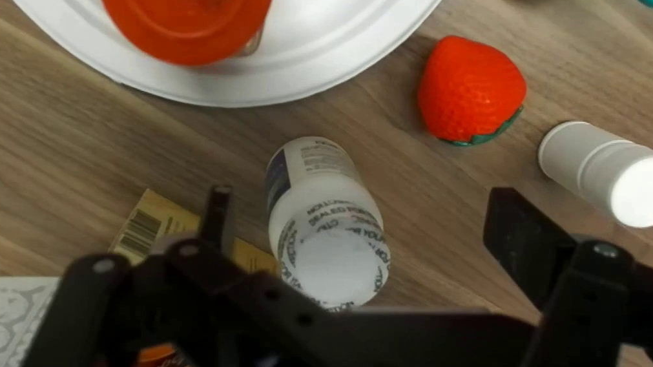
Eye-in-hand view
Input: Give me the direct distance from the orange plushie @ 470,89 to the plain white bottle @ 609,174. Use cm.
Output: 7.0 cm
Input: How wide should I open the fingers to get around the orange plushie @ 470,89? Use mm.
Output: 44 mm
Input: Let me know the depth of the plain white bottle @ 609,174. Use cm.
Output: 19.9 cm
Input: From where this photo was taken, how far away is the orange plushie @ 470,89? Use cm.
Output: 19.5 cm
